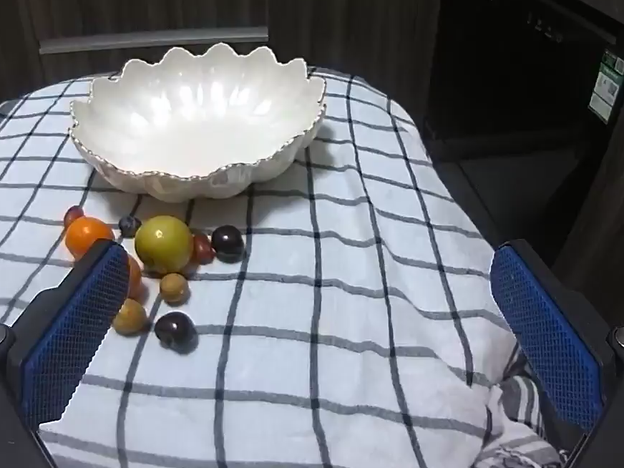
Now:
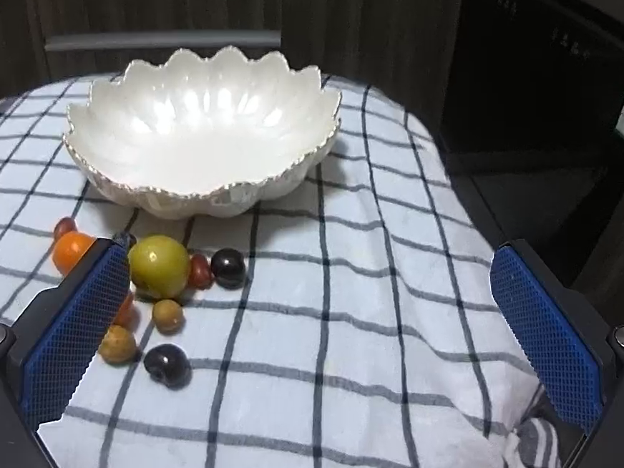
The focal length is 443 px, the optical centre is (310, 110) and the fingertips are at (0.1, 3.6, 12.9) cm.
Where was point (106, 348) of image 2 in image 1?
[119, 320]
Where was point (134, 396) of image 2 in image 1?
[146, 362]
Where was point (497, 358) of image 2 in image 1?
[477, 315]
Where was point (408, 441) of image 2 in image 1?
[397, 389]
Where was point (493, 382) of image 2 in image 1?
[473, 337]
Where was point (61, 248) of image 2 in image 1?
[72, 233]
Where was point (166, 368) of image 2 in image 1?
[175, 333]
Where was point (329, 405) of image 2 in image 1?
[324, 361]
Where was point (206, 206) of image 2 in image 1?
[205, 188]
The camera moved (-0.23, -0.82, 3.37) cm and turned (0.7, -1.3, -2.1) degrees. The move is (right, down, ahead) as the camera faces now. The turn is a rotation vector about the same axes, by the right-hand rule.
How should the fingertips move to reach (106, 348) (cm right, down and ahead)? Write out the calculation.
Match in image 1: (119, 320)
Lens distortion: too large to triangulate
Depth by eye ≈ 23.3 cm
Right of the camera ≈ -13.2 cm
Down from the camera ≈ 15.3 cm
From the fingertips = (right, down, depth) − fingertips = (-13.2, 15.3, 23.3) − (0.1, 3.6, 12.9) = (-13.3, 11.7, 10.4) cm
Between the fingers? no
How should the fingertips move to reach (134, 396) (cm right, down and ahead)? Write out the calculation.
Match in image 1: (146, 362)
Lens distortion: too large to triangulate
Depth by eye ≈ 21.9 cm
Right of the camera ≈ -11.1 cm
Down from the camera ≈ 17.9 cm
From the fingertips = (right, down, depth) − fingertips = (-11.1, 17.9, 21.9) − (0.1, 3.6, 12.9) = (-11.2, 14.3, 9.0) cm
Between the fingers? no
